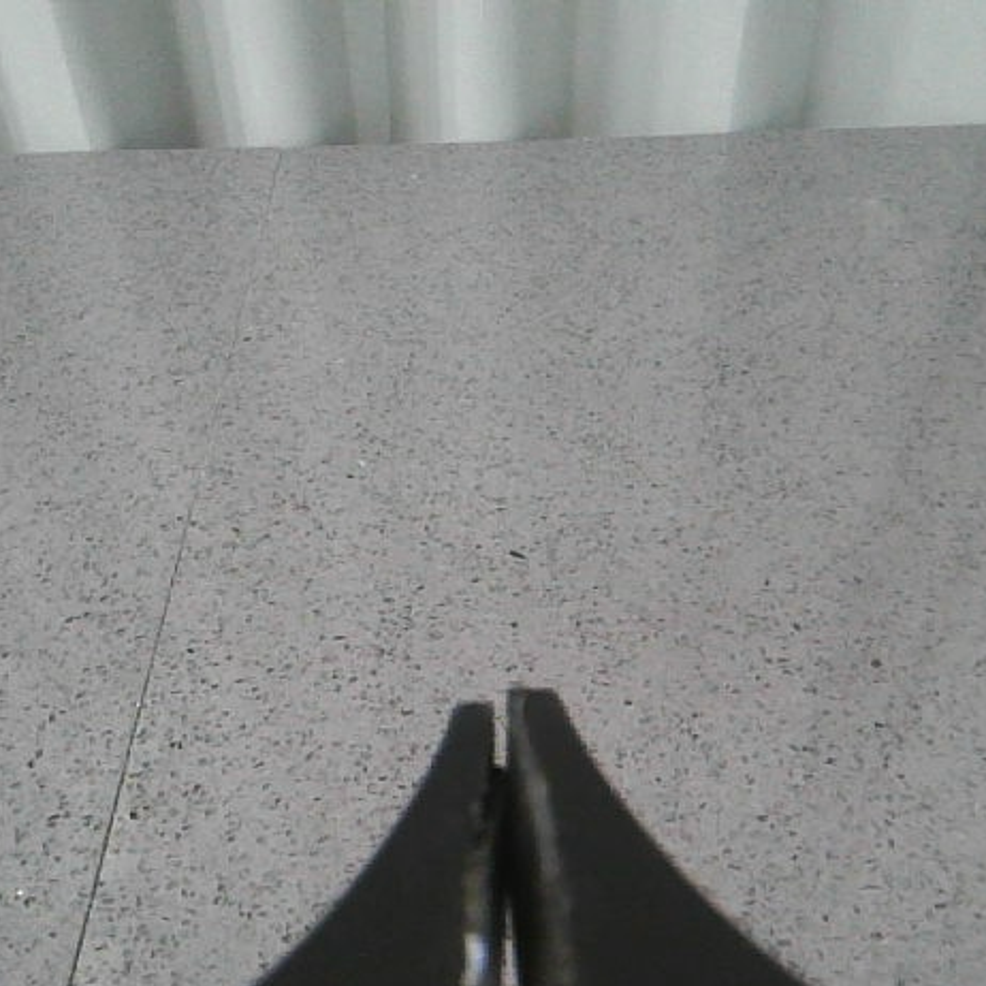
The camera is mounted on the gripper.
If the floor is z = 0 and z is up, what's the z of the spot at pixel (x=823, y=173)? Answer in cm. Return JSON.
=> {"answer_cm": 0.0}
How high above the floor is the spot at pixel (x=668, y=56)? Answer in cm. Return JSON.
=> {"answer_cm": 4.6}
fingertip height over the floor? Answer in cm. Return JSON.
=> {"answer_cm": 17.3}
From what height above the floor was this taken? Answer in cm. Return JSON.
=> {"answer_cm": 27.4}
